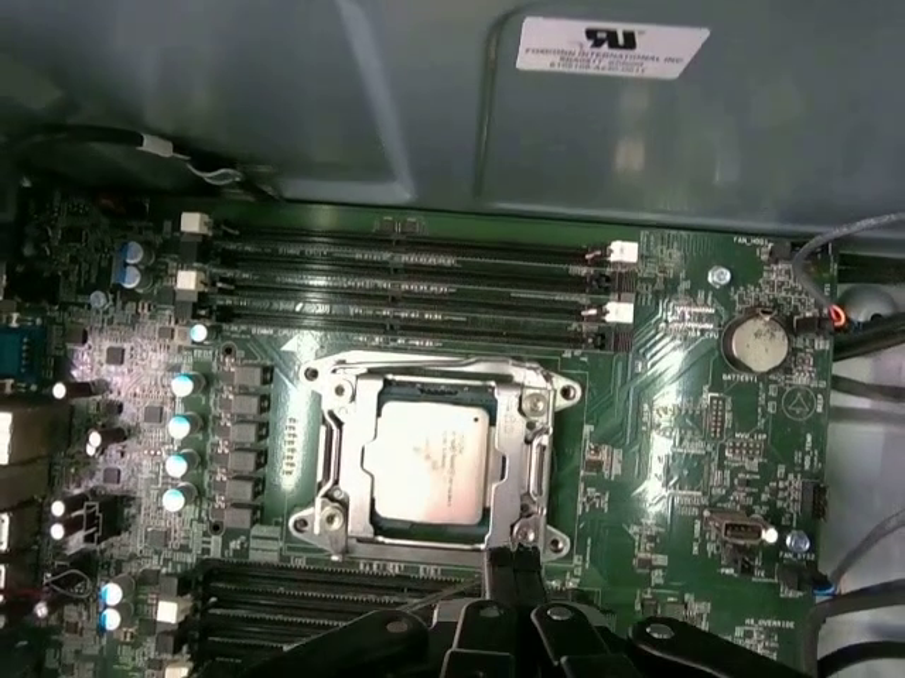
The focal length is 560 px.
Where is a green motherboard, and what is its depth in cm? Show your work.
Position in the image: (686, 345)
Edge pixels: (70, 433), (823, 464)
Size in pixels = √((823 - 70)² + (464 - 433)²) = 754 px
Physical size ≈ 27.8 cm
Depth = focal length × physical size / size in pixels = 560 × 27.8 / 754 = 20.6 cm
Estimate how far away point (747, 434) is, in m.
0.20
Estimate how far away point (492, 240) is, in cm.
20.3
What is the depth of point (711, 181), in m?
0.16
